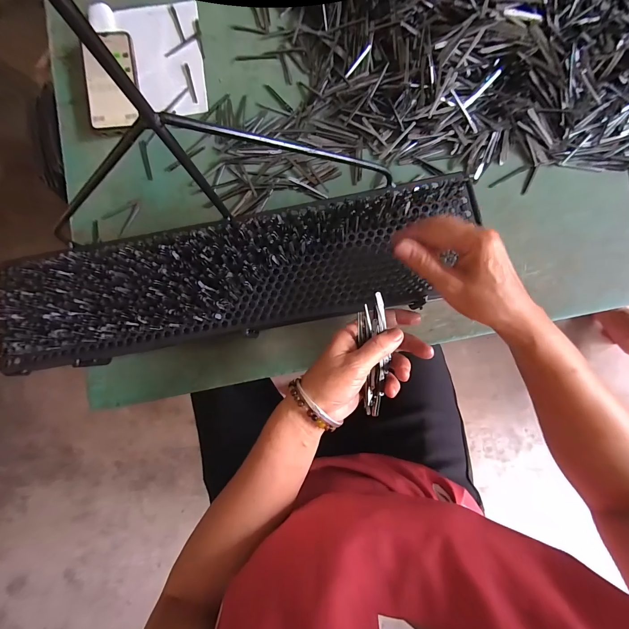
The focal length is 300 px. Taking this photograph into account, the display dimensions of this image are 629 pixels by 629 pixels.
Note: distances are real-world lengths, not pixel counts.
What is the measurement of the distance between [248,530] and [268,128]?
0.514 meters

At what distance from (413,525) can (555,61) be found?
0.592 meters

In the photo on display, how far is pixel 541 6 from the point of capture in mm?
397

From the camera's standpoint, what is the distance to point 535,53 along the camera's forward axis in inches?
16.27

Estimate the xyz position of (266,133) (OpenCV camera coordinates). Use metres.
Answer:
(-0.072, -0.276, 0.460)

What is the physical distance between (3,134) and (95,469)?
1.245 metres

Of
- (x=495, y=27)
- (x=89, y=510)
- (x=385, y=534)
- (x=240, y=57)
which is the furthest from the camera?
(x=89, y=510)

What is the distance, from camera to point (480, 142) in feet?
1.417

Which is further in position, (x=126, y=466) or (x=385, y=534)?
(x=126, y=466)

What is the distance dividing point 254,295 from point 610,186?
0.516m

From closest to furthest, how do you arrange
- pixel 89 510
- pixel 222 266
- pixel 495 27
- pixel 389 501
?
pixel 389 501
pixel 222 266
pixel 495 27
pixel 89 510

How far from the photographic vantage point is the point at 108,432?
3.278 feet

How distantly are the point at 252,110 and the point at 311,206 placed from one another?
0.219 m

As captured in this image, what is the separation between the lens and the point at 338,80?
45.9 cm

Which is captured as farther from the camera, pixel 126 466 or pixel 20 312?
pixel 126 466

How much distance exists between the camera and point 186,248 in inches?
14.19

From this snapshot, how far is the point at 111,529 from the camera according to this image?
1.031 meters

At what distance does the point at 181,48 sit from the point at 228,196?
0.272 m

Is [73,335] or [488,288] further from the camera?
[73,335]

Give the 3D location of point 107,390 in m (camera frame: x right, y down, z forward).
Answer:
(-0.287, 0.106, 0.420)

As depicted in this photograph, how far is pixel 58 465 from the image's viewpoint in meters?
1.051

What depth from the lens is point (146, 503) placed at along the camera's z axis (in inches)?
40.57

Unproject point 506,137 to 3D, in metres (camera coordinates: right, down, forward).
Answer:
(0.274, -0.253, 0.432)
